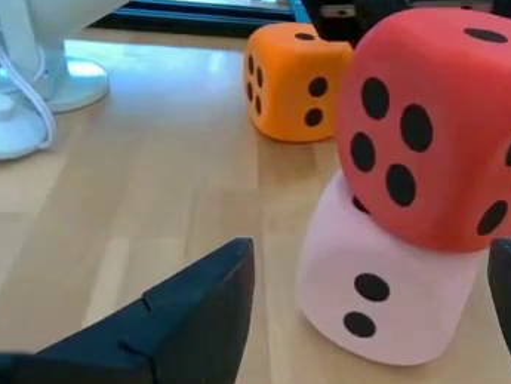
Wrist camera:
To push the red die located at (x=468, y=101) away from the pink die located at (x=385, y=288), should I put my hand on the left or right side of the red die located at (x=468, y=101), as seen from the camera?
(A) left (B) right

A

Would the pink die located at (x=385, y=288) lead if the pink die located at (x=385, y=288) and the red die located at (x=468, y=101) got reeled in toward the camera together?
(A) no (B) yes

A

If the pink die located at (x=385, y=288) is to end up where the red die located at (x=468, y=101) is now, must it go right or left in the camera view?
(A) right (B) left

A

